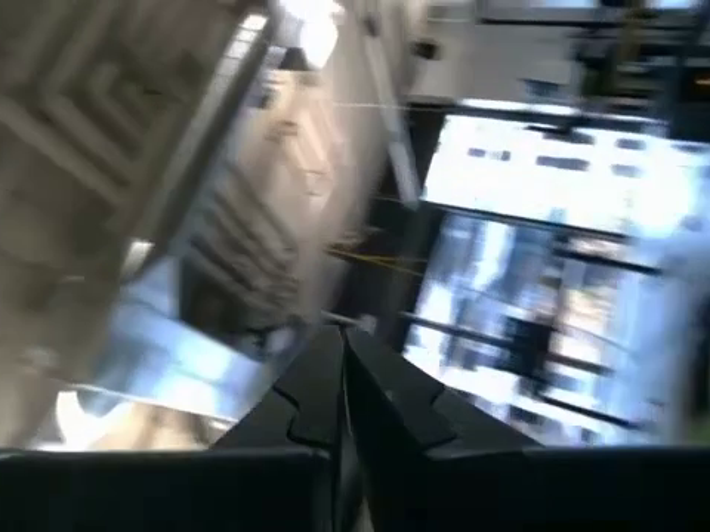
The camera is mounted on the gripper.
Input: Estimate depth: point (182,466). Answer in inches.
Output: 1.3 in
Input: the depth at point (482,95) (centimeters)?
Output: 447.1 cm
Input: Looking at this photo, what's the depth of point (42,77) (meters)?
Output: 2.091 m
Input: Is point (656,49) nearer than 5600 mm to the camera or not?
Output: yes
